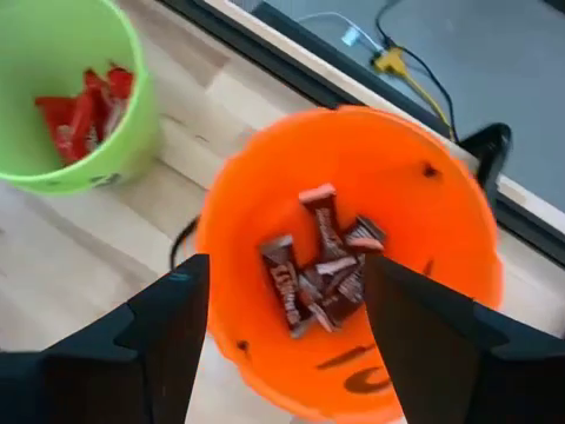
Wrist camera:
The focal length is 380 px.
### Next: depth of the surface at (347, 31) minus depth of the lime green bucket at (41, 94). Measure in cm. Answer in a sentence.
Relative to the lime green bucket at (41, 94), the surface at (347, 31) is further back by 95.4 cm.

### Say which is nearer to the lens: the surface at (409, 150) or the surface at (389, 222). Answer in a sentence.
Weighing the surface at (409, 150) against the surface at (389, 222) for camera distance, the nearer is the surface at (409, 150).

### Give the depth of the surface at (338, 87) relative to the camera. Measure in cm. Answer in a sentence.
From where the picture was taken, the surface at (338, 87) is about 35.7 cm away.

